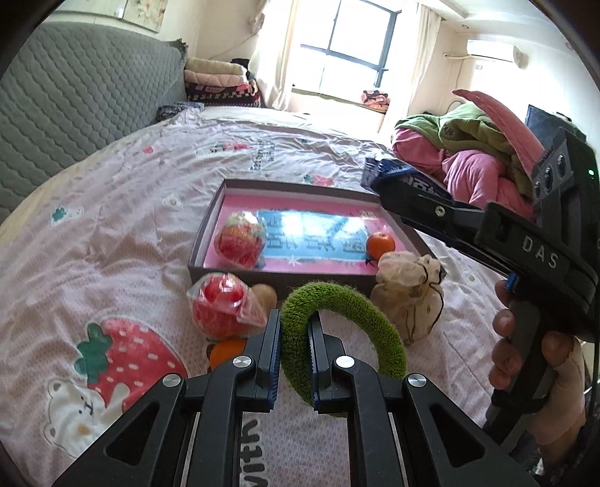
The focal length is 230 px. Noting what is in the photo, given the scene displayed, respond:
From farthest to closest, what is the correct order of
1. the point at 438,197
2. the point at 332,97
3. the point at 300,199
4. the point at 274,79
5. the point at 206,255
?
1. the point at 332,97
2. the point at 274,79
3. the point at 300,199
4. the point at 206,255
5. the point at 438,197

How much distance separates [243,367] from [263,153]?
1.915 feet

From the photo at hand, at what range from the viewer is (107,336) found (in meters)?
0.146

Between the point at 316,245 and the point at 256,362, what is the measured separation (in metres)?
0.235

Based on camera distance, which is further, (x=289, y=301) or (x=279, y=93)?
(x=279, y=93)

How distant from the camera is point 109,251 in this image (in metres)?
0.225

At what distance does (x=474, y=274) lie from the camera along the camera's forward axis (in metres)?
0.330

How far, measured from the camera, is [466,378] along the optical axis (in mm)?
175

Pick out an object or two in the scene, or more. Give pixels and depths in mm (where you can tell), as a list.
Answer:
- shallow box (210,225): 285 mm
- orange (381,244): 286 mm
- green fuzzy ring (360,318)
- beige drawstring pouch (409,296): 201 mm
- packet (398,174): 119 mm
- brown round fruit (264,294): 199 mm

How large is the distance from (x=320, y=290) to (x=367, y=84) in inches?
152.56

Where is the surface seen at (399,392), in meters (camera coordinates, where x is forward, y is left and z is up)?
(0.065, -0.036, -0.047)

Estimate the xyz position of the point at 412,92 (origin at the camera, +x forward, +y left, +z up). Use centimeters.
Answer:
(214.0, -149.8, 212.6)

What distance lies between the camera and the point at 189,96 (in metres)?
1.357

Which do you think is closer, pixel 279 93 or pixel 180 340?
pixel 180 340

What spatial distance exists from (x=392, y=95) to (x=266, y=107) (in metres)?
1.712

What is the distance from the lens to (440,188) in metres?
0.123

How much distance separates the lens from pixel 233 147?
56.6 cm

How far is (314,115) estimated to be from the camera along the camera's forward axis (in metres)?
2.485
